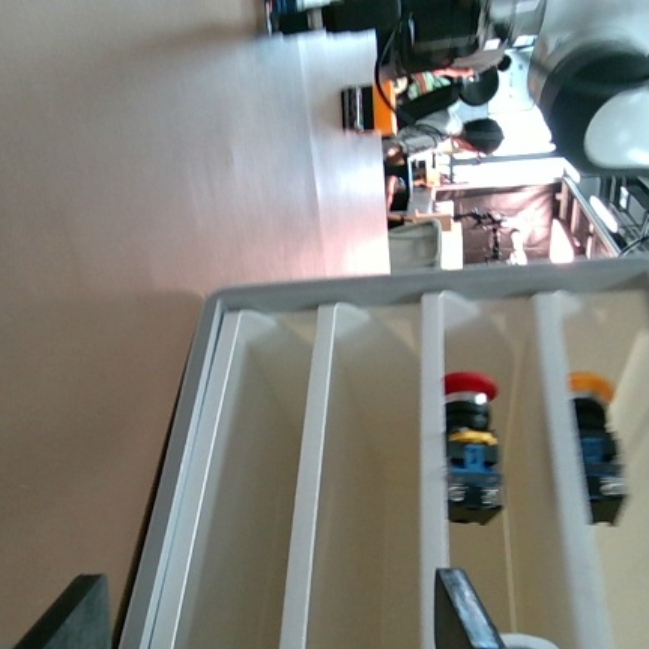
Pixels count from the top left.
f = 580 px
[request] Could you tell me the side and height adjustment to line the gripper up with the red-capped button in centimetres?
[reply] Move 9.6 cm right and 3.9 cm up to align with the red-capped button.
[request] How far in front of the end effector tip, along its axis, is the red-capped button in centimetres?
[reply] Roughly 16.5 cm.
